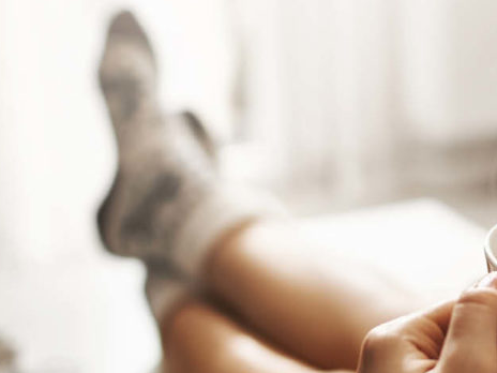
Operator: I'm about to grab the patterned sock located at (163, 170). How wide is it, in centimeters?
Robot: roughly 10.3 cm
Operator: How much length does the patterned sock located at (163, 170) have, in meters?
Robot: roughly 0.230 m
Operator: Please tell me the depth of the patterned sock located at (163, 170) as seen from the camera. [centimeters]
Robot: roughly 127.5 cm
